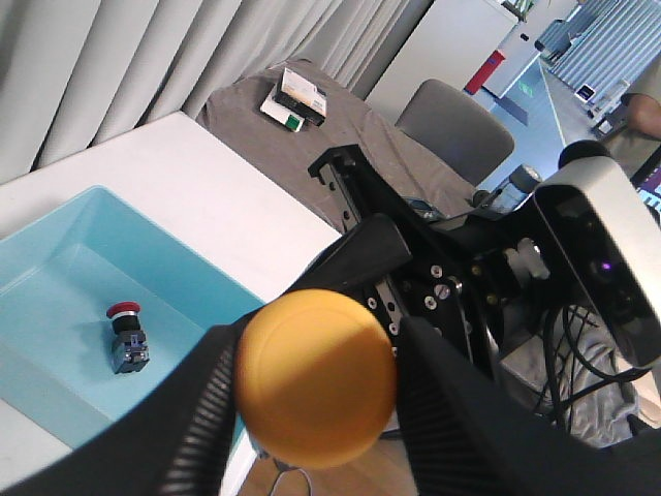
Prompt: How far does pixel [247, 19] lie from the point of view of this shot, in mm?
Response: Around 1029 millimetres.

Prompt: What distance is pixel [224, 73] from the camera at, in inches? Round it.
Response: Approximately 46 inches.

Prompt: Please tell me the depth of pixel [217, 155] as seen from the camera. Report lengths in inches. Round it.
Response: The camera is 40 inches from pixel [217, 155].

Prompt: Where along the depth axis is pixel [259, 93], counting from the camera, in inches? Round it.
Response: Depth: 53 inches.

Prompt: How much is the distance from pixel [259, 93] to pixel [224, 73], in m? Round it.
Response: It's about 0.19 metres.

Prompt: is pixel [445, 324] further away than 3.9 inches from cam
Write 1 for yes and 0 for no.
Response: 1

